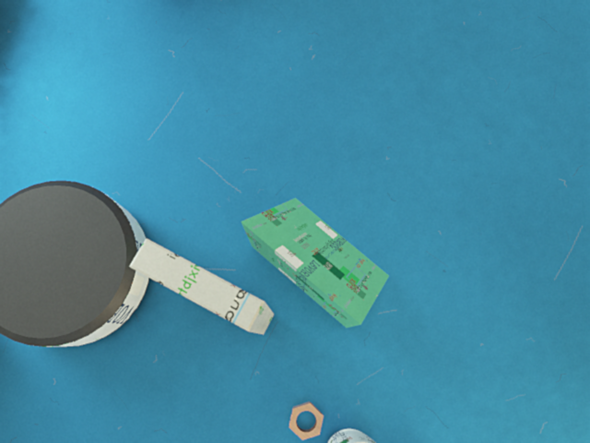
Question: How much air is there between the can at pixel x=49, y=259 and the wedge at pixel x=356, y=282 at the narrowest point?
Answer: 2.2 inches

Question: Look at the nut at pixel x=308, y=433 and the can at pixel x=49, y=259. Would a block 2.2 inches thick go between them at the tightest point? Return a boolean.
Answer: true

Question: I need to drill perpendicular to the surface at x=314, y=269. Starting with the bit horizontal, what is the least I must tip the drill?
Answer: 30°

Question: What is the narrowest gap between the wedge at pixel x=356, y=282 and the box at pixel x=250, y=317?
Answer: 0.8 inches

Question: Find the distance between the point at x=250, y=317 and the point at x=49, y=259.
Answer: 5.0 inches

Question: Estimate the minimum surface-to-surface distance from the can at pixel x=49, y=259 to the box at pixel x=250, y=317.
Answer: 0.7 inches

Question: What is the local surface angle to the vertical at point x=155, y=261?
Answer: 90°

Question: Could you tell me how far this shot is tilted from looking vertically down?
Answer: 13°

